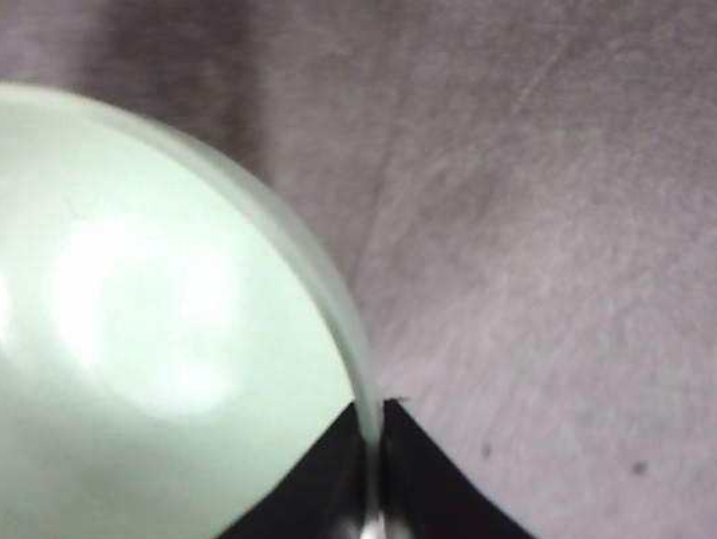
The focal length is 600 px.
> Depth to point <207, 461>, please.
Around 6.4 in.
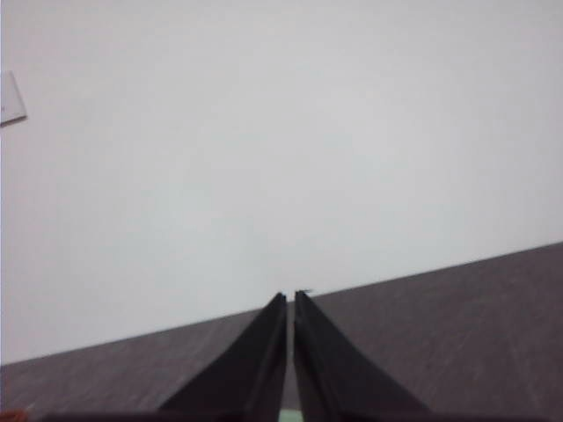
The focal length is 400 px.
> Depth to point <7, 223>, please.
Around 30.9 in.
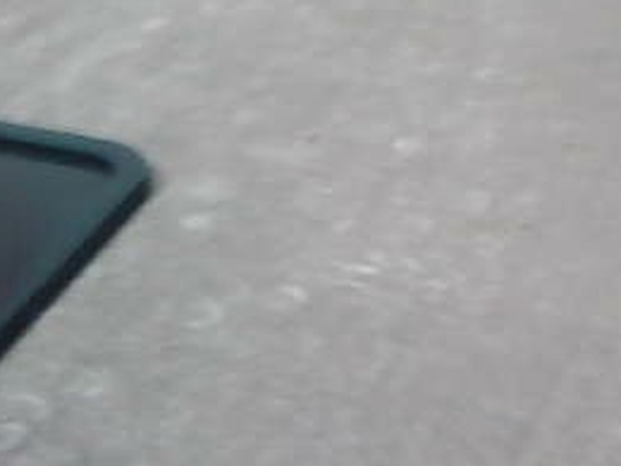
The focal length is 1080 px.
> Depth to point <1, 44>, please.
Around 21.4 in.
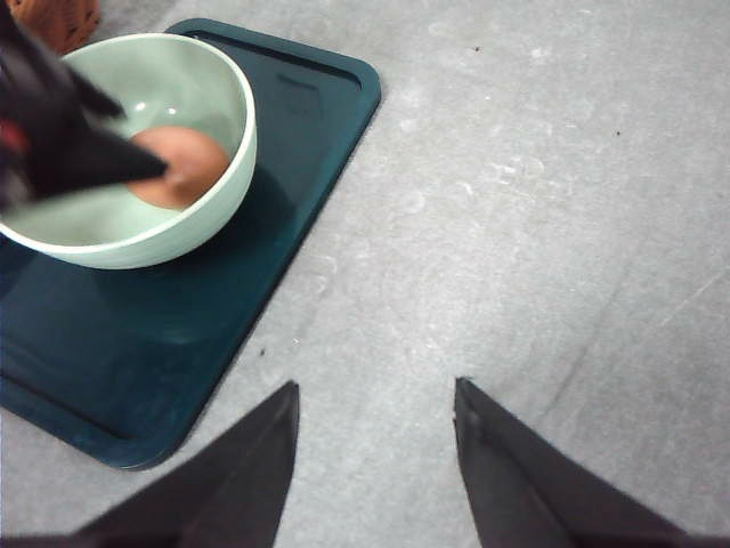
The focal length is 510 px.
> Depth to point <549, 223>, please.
Around 11.1 in.
